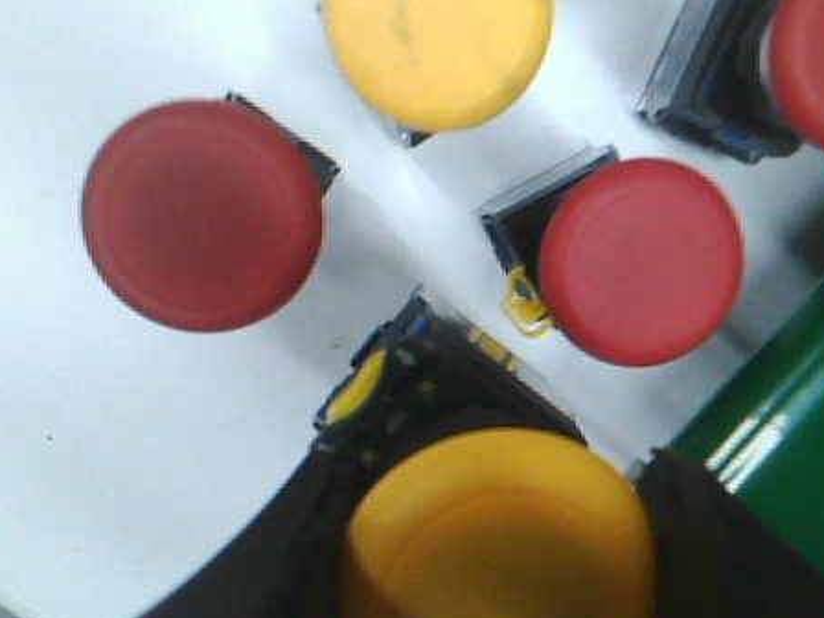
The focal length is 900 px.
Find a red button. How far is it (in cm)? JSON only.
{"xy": [199, 192], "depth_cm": 14.8}
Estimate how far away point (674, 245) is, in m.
0.162
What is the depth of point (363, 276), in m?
0.229
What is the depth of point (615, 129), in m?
0.231
